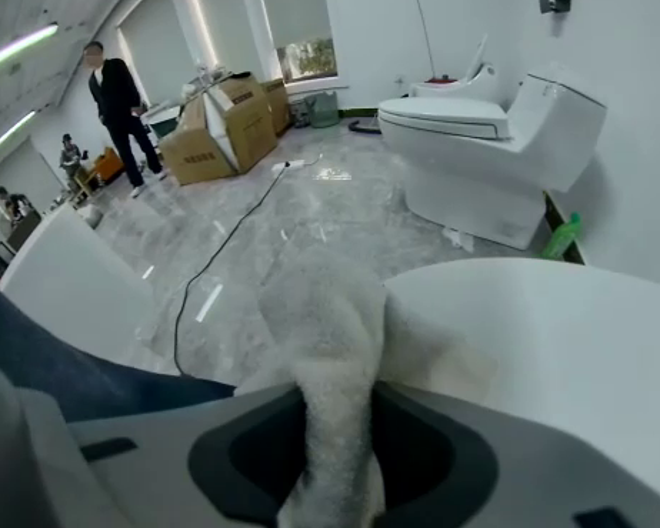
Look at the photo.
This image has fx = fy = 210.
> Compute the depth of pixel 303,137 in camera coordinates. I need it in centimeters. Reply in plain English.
The camera is separated from pixel 303,137 by 180.3 cm.
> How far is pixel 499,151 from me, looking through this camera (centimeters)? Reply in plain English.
In camera coordinates, pixel 499,151 has a depth of 48.8 cm.
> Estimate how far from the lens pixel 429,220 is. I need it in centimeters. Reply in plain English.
From where the picture was taken, pixel 429,220 is about 85.8 cm away.
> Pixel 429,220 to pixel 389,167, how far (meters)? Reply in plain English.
Pixel 389,167 lies at a distance from pixel 429,220 of about 0.531 m.
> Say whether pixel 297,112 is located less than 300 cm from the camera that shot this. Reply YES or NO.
YES.
